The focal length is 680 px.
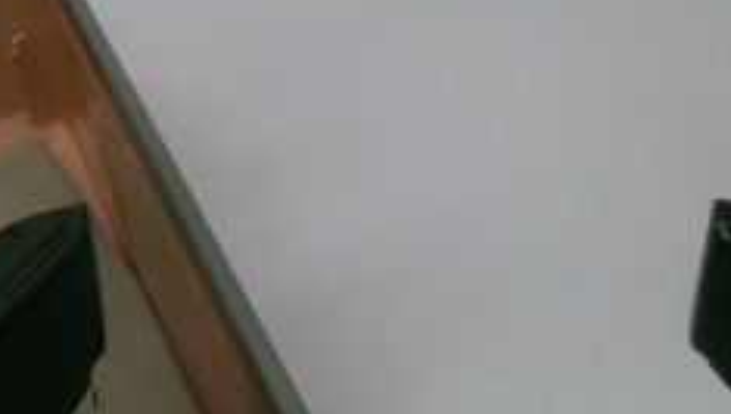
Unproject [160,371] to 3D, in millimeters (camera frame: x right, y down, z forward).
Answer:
(-59, 47, 191)

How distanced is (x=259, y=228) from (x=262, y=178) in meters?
0.024

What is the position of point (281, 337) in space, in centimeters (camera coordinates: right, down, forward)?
(-2.8, 4.3, 22.3)

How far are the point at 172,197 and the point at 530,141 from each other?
7.39 inches

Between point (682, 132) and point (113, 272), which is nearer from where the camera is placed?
point (113, 272)

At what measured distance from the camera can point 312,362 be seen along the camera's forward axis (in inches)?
8.60

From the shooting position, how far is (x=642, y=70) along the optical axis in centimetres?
33.0

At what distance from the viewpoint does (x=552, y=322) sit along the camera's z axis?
23.8 centimetres

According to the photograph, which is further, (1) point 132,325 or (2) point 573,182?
(2) point 573,182

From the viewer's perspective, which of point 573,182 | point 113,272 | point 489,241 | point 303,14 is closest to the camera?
point 113,272

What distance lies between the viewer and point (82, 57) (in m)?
0.184

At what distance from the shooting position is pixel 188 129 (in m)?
0.274

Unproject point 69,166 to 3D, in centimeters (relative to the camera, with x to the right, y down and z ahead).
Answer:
(-11.2, -1.5, 24.9)

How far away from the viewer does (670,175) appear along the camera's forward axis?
28.8cm

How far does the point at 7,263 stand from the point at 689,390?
0.220m

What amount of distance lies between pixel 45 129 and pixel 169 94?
5.2 centimetres

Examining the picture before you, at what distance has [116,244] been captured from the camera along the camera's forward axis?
0.227 metres

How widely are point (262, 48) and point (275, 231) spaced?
0.104 m

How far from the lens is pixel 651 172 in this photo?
0.288m

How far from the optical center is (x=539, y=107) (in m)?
0.305

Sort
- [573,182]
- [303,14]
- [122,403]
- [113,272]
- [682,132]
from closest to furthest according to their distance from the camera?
[122,403] < [113,272] < [573,182] < [682,132] < [303,14]

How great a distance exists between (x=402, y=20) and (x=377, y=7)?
15 mm

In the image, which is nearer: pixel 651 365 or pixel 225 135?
pixel 651 365
